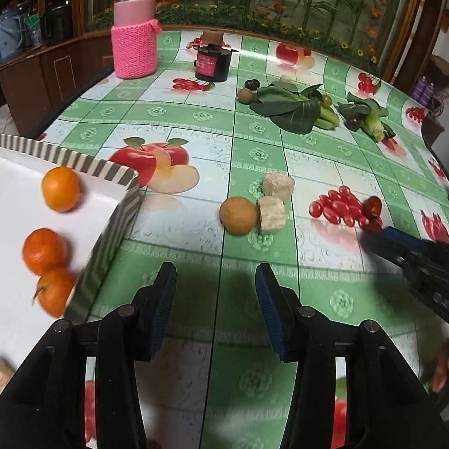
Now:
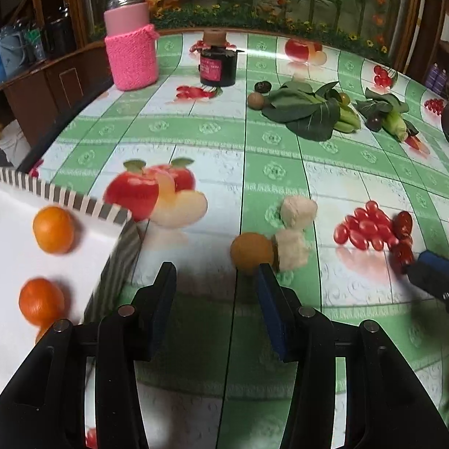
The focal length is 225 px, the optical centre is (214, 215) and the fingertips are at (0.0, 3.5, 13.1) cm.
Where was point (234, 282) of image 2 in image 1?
[222, 239]
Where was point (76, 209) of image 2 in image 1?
[83, 171]
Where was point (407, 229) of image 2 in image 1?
[376, 211]
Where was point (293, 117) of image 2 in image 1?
[277, 111]
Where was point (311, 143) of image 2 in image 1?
[292, 135]
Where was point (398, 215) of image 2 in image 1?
[368, 199]
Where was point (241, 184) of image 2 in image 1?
[228, 163]
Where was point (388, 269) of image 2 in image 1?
[358, 243]
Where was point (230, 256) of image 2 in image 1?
[218, 217]
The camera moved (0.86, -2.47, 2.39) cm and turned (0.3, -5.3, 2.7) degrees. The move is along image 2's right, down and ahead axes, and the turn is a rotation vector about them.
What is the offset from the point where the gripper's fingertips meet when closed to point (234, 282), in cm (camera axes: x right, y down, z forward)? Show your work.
Match in image 1: (222, 239)
Lens distortion: small
Corrected for the turn = (222, 239) rotated by (-0.3, 5.3, -2.7) degrees = (244, 239)
Disparity in y = 239 - 282 = -43 px
Pixels from centre = 239 - 215 = 24 px
Depth = (focal length * move down - pixels from centre * move ahead) / disparity = (225 * (-2.47) - 24 * 2.39) / (-43) = (-555.75 - 57.36) / (-43) = -613.11 / (-43) = 14.3 cm
Right of the camera = (x - centre x) * depth / focal length = (234 - 214) * 14.3 / 225 = 1.3 cm
Down from the camera = (y - centre y) * depth / focal length = (282 - 215) * 14.3 / 225 = 4.3 cm
Offset = (right, down, depth) - fingertips = (1.3, 4.3, 14.3) - (0.0, 3.5, 13.1) = (1.3, 0.8, 1.2) cm
Is that point where the fingertips would close? maybe
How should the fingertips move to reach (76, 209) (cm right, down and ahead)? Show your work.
Match in image 1: (83, 171)
Lens distortion: noticeable, but triangulation still works here
Corrected for the turn = (83, 171) rotated by (-0.3, 5.3, -2.7) degrees = (108, 180)
Disparity in x = 108 - 76 = 32 px
Pixels from centre = 108 - 214 = -106 px
Depth = (focal length * move right - pixels from centre * move ahead) / disparity = (225 * 0.86 - (-106) * 2.39) / 32 = (193.5 - (-253.34)) / 32 = 446.84 / 32 = 14.0 cm
Right of the camera ~ -10.0 cm
Down from the camera ~ -0.5 cm
Offset = (right, down, depth) - fingertips = (-10.0, -0.5, 14.0) - (0.0, 3.5, 13.1) = (-10.0, -4.0, 0.9) cm
Is that point where the fingertips would close? no
